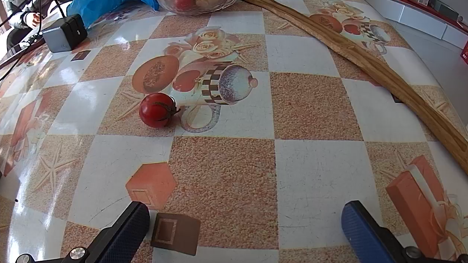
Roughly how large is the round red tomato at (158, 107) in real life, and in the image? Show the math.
True size ≈ 2.4 cm
Opposite edges: (145, 124), (169, 95)
Apparent size = √((169 - 145)² + (124 - 95)²) = 38 px
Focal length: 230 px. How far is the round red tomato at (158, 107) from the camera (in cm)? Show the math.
Depth = focal length · true size / apparent size = 230 · 2.4 / 38 = 14.5 cm
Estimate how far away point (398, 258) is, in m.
0.059
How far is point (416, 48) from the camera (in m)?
1.299
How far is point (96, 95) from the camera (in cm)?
16.8
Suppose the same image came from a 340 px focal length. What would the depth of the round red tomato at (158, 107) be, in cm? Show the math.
Depth = focal length · true size / apparent size = 340 · 2.4 / 38 = 21.5 cm
